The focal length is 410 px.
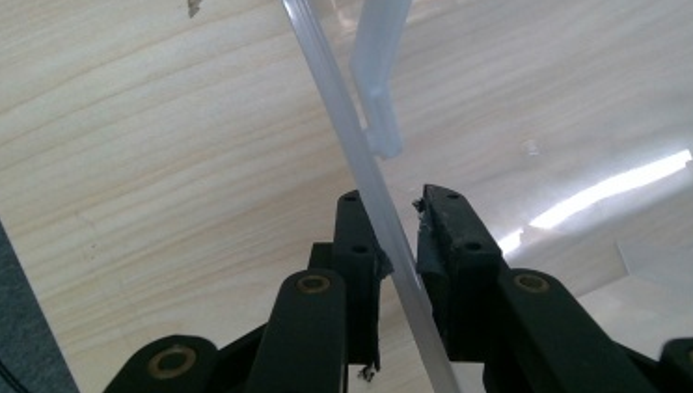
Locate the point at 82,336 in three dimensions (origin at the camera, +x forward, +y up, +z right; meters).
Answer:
(0.172, -0.059, -0.110)

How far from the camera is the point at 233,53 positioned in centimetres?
17.2

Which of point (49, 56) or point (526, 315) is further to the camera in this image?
point (49, 56)

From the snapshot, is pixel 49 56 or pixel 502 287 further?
pixel 49 56

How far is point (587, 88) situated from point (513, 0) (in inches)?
1.96

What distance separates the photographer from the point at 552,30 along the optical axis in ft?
0.560

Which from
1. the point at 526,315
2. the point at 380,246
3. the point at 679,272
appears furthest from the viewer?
the point at 679,272

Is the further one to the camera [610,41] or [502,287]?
[610,41]

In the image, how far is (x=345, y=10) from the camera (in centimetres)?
17.1

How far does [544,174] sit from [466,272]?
115mm

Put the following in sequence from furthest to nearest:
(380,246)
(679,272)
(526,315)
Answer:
(679,272), (380,246), (526,315)

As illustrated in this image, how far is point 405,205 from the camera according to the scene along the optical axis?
0.560 ft

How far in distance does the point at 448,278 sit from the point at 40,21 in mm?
195

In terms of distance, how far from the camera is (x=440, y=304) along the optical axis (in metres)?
0.082

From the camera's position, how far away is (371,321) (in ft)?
0.265

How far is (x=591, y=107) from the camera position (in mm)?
170

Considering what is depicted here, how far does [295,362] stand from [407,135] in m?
0.129

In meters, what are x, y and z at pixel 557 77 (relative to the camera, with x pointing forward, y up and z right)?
(0.171, 0.051, 0.091)

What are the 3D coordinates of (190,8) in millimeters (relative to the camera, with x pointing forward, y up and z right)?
(172, 79, -65)

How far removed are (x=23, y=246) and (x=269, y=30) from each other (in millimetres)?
137

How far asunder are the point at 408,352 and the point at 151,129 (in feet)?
0.471

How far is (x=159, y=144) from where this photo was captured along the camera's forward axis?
0.172m

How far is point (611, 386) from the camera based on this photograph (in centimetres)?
4.9
